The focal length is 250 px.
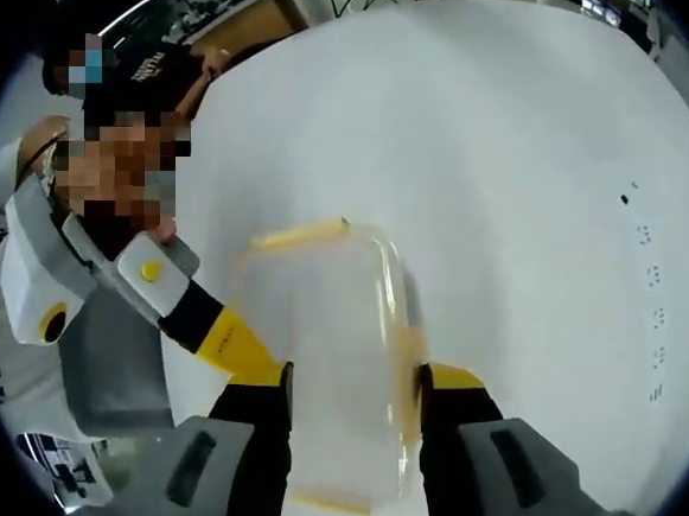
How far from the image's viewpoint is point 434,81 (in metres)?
0.224

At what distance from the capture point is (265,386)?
8.7cm

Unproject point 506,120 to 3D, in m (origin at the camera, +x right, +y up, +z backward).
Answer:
(0.163, 0.139, -0.186)

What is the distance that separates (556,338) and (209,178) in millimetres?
438

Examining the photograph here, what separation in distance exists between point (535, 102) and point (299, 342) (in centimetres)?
34.9

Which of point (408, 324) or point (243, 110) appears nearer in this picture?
point (408, 324)

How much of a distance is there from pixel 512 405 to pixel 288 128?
1.205ft

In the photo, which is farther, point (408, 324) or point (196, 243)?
point (196, 243)

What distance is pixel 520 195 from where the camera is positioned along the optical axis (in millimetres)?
171

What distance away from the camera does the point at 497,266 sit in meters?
0.168

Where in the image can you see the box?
(323, 370)

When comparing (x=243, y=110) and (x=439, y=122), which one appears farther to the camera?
(x=243, y=110)

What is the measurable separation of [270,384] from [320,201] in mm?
178

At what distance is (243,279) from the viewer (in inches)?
9.46

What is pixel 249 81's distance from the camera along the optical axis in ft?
1.175

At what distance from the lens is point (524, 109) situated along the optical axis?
181 millimetres

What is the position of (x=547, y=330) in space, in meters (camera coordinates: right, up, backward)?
(0.156, -0.057, -0.141)

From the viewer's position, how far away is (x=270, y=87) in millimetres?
323
